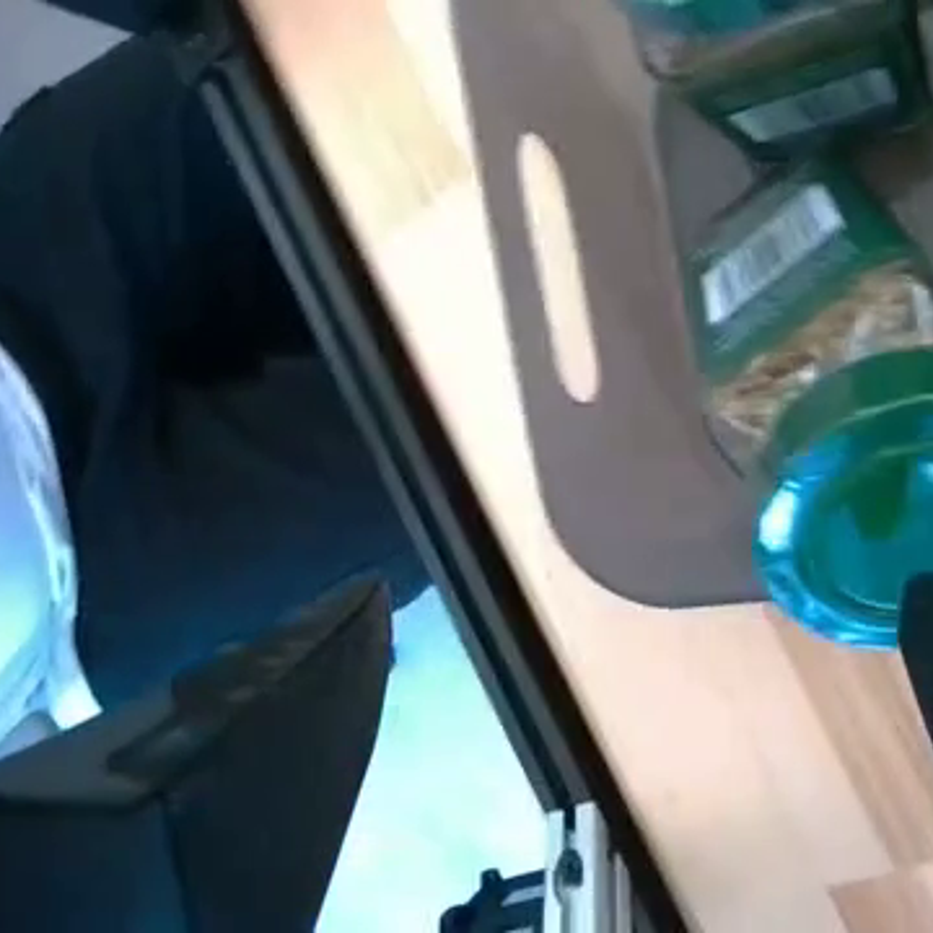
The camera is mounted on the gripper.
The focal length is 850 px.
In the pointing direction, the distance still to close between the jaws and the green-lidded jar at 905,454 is 1.3 cm.
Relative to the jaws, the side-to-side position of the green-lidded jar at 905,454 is 3.3 cm to the right.
